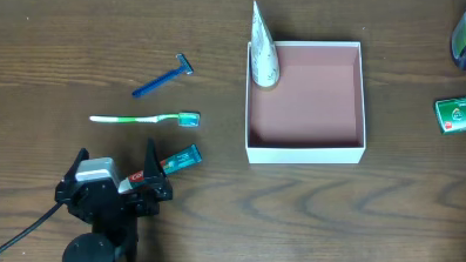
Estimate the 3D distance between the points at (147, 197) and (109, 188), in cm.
5.3
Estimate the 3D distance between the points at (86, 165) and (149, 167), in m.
0.110
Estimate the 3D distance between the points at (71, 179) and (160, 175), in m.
0.120
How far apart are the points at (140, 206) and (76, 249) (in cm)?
12.4
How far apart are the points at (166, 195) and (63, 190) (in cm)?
13.2
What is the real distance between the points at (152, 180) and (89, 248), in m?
0.132
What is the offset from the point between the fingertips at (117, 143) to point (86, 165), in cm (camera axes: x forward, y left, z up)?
-0.4, 4.4, -3.0
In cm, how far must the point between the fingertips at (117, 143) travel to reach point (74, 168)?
6.8
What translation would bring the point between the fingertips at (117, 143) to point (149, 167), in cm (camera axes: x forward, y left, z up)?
-5.0, -5.7, -2.9
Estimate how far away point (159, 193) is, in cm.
72.9
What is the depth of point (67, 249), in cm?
59.5
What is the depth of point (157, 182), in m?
0.710
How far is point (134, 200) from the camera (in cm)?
68.6
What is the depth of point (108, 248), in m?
0.595
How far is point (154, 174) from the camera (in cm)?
70.0
